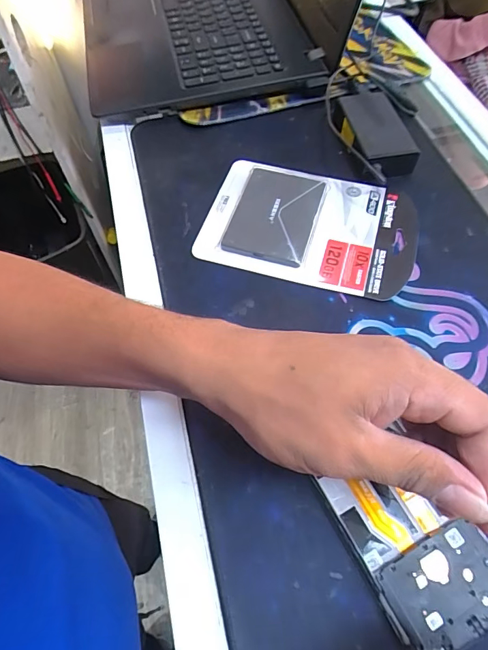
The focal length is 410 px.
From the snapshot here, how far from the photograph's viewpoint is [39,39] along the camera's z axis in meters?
1.180

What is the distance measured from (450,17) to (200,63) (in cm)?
110.0

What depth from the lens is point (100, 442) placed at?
4.454 feet

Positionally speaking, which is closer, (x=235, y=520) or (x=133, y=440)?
(x=235, y=520)

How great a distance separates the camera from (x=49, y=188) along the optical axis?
3.662 feet

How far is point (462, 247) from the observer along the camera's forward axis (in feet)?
1.136

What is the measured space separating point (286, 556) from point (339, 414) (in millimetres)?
118

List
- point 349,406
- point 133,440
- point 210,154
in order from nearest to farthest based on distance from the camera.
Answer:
point 349,406
point 210,154
point 133,440

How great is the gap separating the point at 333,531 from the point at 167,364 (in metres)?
0.141

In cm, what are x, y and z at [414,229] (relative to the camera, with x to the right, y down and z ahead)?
(14.7, -8.3, 35.4)

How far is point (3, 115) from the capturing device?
0.922 m

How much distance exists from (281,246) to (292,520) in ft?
0.695

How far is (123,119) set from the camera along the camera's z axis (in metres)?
0.436

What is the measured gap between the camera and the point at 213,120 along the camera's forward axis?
43.3 cm

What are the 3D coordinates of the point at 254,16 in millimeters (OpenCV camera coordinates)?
(13, -375, 499)

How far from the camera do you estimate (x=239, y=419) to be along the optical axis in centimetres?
19.2

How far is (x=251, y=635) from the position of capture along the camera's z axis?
0.221 metres

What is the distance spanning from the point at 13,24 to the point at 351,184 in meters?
0.905

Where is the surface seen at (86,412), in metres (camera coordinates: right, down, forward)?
(-0.537, 0.299, 1.402)

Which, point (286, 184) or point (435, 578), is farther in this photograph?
point (286, 184)

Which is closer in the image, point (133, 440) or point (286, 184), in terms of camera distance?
point (286, 184)

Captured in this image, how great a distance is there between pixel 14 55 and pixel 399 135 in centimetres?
85.0

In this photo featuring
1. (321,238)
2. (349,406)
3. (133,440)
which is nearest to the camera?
(349,406)
